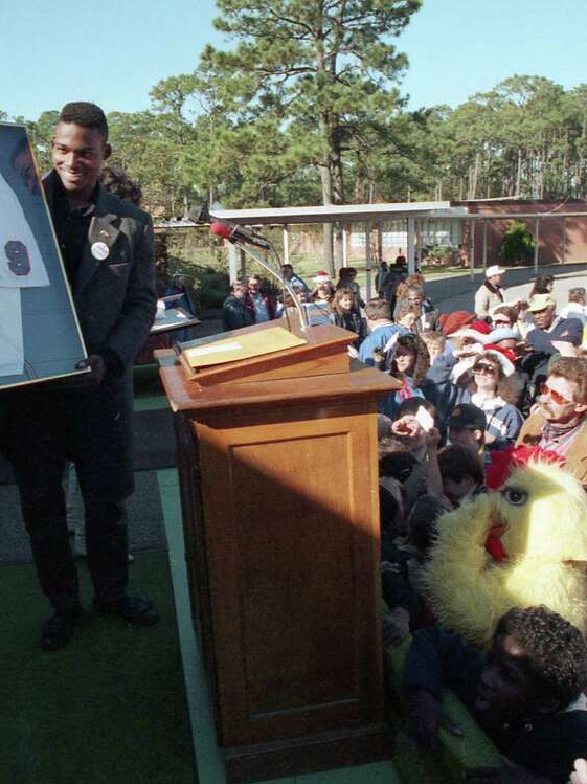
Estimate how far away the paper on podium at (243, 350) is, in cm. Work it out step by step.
Opposite edges: (183, 360), (296, 334)
Real size ≈ 33.2 cm
Size in the image = √((296 - 183)² + (360 - 334)²) = 116 px
Focal length ≈ 720 px
Depth = focal length × real size / size in the image = 720 × 33.2 / 116 = 206.1 cm
